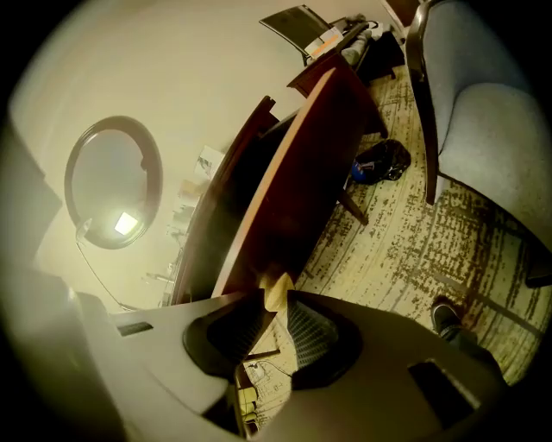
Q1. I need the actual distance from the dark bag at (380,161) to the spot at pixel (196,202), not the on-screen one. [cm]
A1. Roughly 113.5 centimeters.

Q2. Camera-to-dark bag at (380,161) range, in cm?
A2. Roughly 65.6 centimeters.

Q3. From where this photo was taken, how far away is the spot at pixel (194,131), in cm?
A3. Roughly 57.9 centimeters.

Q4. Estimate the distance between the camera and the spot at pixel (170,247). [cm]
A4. Roughly 71.3 centimeters.

